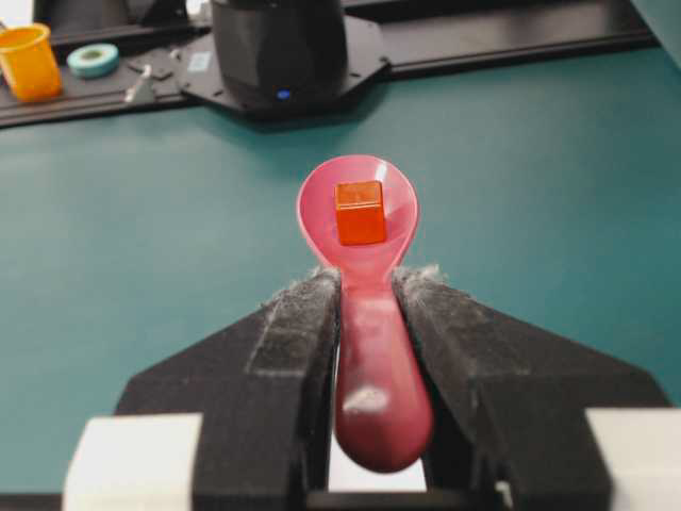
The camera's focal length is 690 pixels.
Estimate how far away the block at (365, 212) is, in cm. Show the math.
Actual span: about 1.3 cm
Edge pixels: (336, 215), (384, 211)
Apparent span = sqrt((384 - 336)^2 + (215 - 211)^2) = 48 px
Depth = focal length * actual span / apparent span = 690 * 1.3 / 48 = 18.7 cm
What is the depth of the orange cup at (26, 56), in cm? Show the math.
Actual span: about 7.8 cm
Edge pixels: (19, 26), (37, 101)
Apparent span = sqrt((37 - 19)^2 + (101 - 26)^2) = 77 px
Depth = focal length * actual span / apparent span = 690 * 7.8 / 77 = 69.9 cm
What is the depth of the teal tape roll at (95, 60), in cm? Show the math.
Actual span: about 5.2 cm
Edge pixels: (67, 61), (118, 61)
Apparent span = 118 - 67 = 51 px
Depth = focal length * actual span / apparent span = 690 * 5.2 / 51 = 70.4 cm
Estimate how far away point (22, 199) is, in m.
0.562
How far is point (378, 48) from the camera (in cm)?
66.3
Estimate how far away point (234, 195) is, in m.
0.548
